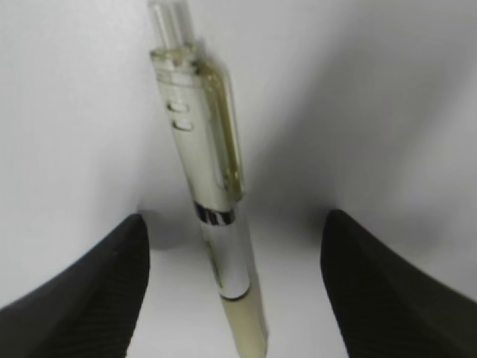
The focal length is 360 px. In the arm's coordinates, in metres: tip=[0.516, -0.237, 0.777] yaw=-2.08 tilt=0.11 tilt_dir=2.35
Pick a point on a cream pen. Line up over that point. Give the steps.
Cream pen: pixel (212, 186)
Where the gripper would land: (236, 241)
Offset right in the picture: about -0.007 m
Offset up in the picture: about 0.026 m
Picture right, in the arm's axes = (cos(yaw), sin(yaw)) = (cos(-2.08), sin(-2.08)) = (-0.487, -0.873)
Picture up, in the arm's axes = (-sin(yaw), cos(yaw)) = (0.873, -0.487)
Move = offset right * picture right + offset up * picture up = -0.007 * (-0.487, -0.873) + 0.026 * (0.873, -0.487) = (0.026, -0.007) m
New position = tip + move = (0.516, -0.237) + (0.026, -0.007) = (0.542, -0.244) m
Distance to move = sqrt(0.026^2 + (-0.007)^2) = 0.027 m
Lined up before the move (within 0.02 m)? 0.027 >= 0.02, so no
